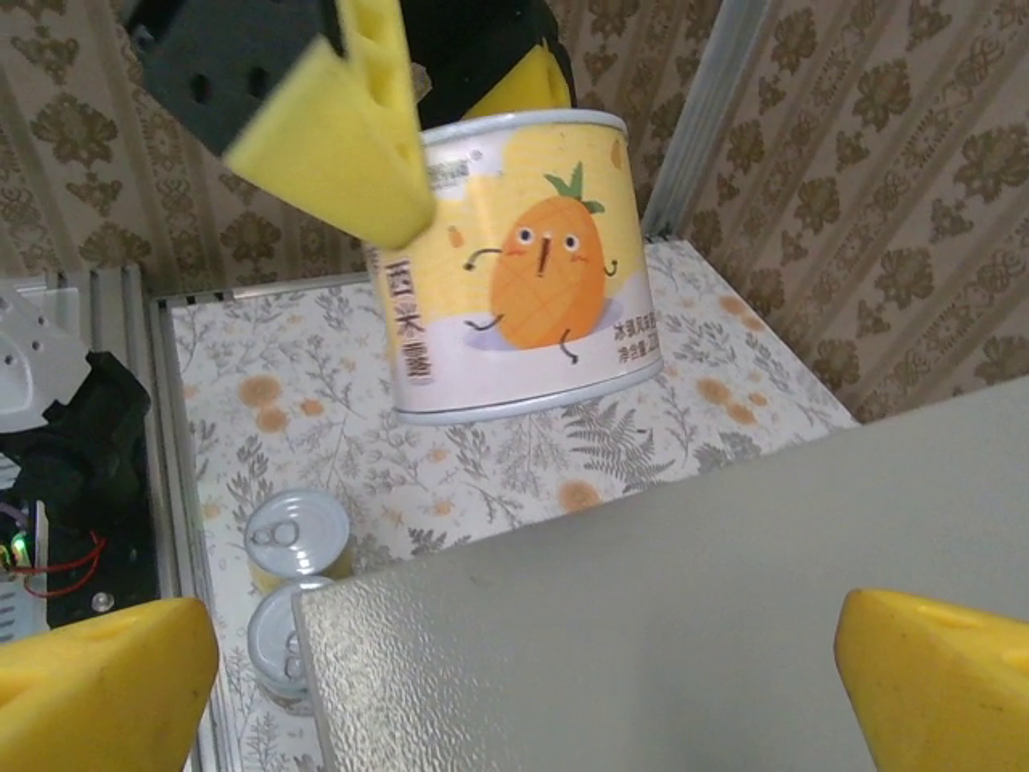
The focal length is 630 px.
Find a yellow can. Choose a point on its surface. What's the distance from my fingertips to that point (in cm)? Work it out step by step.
Where the fingertips would meet: at (527, 624), depth ≈ 9.3 cm
Yellow can: at (520, 304), depth ≈ 13.6 cm
Forward = object depth - fingertip depth = 13.6 - 9.3 = 4.3 cm
Right of the fingertips ≈ -0.1 cm
Down from the fingertips ≈ -5.3 cm
Distance = sqrt(forward^2 + right^2 + down^2) = sqrt(4.3^2 + (-0.1)^2 + (-5.3)^2) = 6.8 cm
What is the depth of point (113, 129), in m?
0.60
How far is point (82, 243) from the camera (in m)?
0.67
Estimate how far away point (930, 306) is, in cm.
66.2
